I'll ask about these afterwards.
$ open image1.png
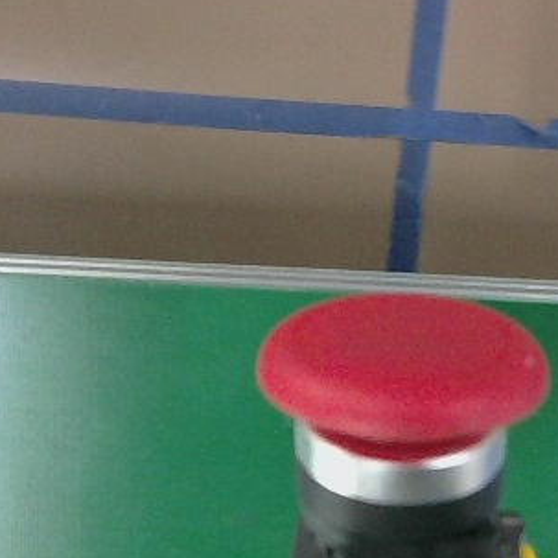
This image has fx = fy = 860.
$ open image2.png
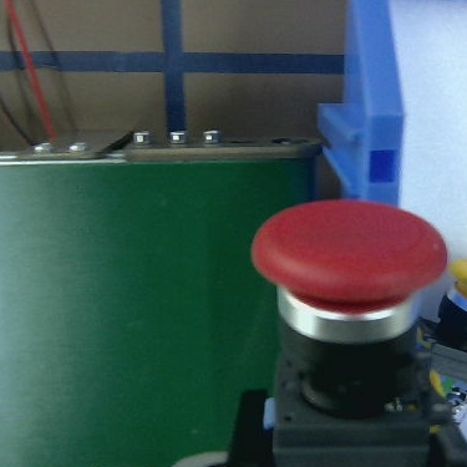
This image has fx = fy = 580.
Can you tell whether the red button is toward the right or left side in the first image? right
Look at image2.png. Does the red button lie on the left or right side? right
